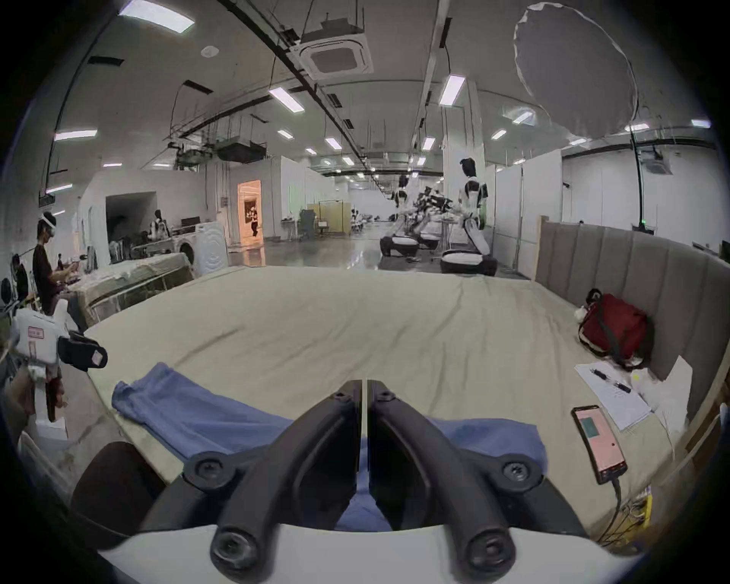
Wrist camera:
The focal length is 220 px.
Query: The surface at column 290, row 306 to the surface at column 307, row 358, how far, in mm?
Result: 307 mm.
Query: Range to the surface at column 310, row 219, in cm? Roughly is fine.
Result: 664 cm.
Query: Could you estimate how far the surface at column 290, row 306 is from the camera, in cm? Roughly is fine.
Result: 69 cm.
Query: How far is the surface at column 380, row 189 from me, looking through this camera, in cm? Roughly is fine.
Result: 731 cm.
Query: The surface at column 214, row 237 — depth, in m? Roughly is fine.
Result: 2.41 m.
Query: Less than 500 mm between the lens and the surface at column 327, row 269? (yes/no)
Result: No.
